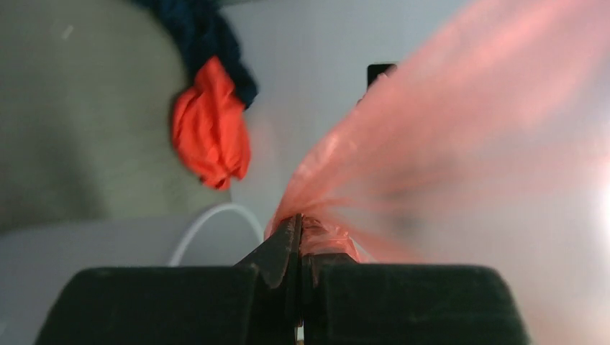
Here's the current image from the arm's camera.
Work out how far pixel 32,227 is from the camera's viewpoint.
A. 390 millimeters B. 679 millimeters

A

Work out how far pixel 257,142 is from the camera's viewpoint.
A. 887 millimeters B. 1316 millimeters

A

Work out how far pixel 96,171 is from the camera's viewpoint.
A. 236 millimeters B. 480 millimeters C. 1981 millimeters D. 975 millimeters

B

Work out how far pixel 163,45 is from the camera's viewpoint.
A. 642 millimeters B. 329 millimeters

A

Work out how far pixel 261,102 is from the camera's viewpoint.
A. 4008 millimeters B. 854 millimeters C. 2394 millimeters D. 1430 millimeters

B

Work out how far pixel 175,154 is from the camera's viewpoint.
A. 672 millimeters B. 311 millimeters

A

